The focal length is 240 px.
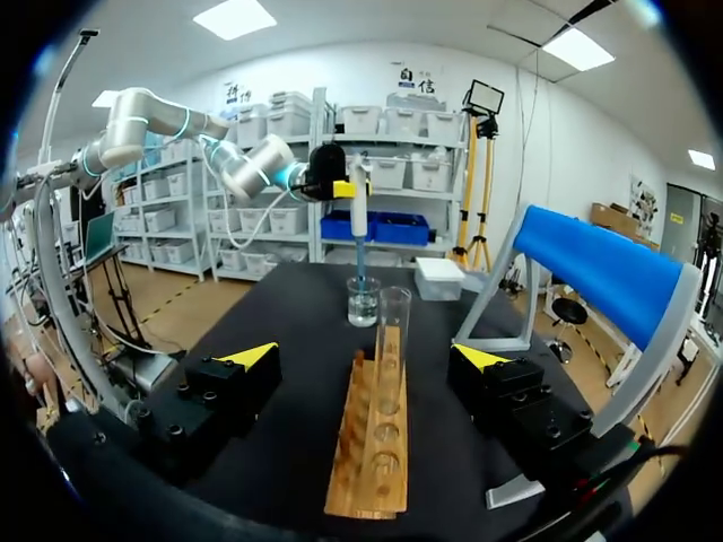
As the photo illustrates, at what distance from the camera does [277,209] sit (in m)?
1.881

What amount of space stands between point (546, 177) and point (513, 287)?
1.326 m

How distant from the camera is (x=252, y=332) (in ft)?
1.348

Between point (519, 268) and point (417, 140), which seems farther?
point (519, 268)

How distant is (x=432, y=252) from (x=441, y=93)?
1.660 meters

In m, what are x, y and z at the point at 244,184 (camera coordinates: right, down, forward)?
(-0.275, -0.179, 0.469)

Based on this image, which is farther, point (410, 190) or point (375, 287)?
point (410, 190)

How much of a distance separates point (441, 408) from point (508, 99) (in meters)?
2.849

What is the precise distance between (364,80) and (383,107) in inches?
14.92

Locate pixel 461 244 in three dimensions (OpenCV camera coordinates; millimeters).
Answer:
(733, -148, 1738)

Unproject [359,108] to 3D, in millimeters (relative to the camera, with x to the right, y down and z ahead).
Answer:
(-49, -1158, 1517)

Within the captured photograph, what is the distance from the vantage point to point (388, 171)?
1627mm

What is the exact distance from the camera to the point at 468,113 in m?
1.387

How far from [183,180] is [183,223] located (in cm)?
95.6

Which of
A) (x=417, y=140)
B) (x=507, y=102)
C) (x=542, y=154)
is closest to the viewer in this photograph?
(x=417, y=140)

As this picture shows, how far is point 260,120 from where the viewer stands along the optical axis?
1.644 m

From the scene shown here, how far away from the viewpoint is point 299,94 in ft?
5.226

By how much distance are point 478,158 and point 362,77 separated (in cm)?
143.5

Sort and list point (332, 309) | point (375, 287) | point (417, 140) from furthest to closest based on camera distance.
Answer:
point (417, 140), point (332, 309), point (375, 287)

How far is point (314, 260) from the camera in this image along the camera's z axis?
201.0cm

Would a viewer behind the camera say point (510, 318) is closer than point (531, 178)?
Yes

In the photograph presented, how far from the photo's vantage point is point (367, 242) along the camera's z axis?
186.9 cm

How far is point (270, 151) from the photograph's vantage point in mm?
477
